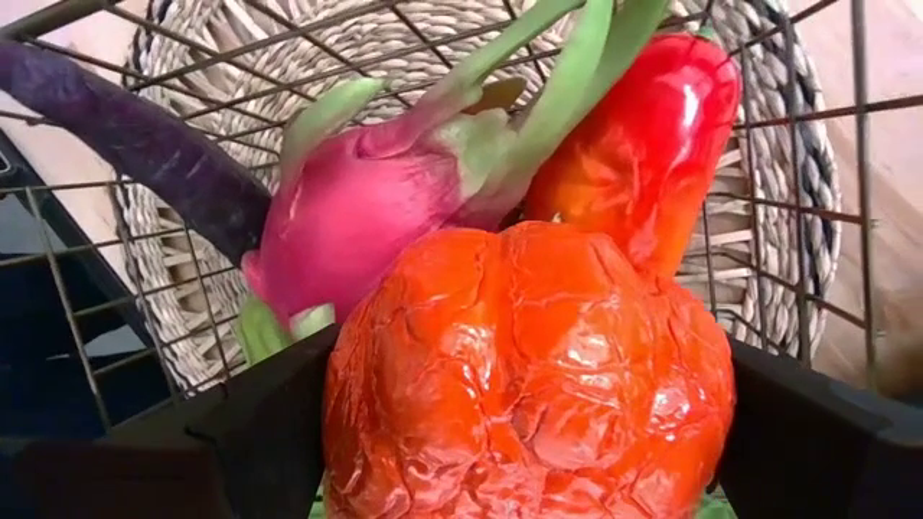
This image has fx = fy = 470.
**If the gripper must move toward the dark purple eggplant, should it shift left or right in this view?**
Left.

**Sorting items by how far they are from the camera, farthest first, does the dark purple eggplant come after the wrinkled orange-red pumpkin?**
No.

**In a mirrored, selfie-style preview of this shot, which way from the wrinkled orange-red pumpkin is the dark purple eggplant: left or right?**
Right.

